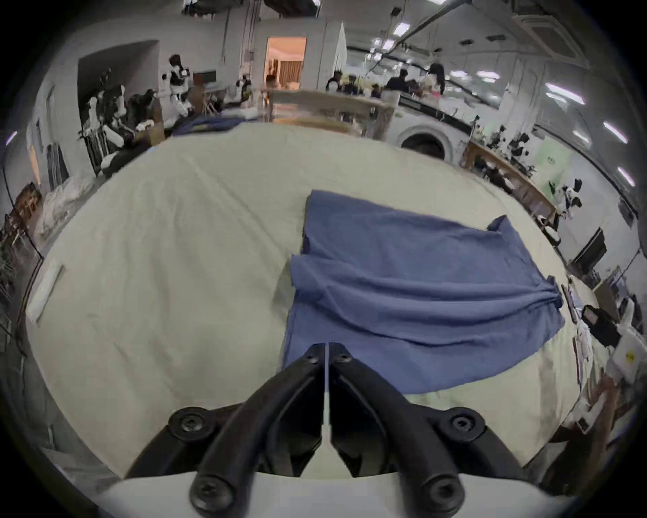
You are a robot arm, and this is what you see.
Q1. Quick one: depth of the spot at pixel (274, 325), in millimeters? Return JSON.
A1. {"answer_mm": 176}

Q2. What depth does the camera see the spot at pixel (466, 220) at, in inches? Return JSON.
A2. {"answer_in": 15.4}

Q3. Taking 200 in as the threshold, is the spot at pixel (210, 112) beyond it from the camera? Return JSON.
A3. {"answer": false}

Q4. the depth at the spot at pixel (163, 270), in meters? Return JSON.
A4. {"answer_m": 0.187}

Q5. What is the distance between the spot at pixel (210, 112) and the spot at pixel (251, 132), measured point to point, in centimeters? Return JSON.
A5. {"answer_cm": 383.4}

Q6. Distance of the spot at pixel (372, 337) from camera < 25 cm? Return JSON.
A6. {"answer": true}

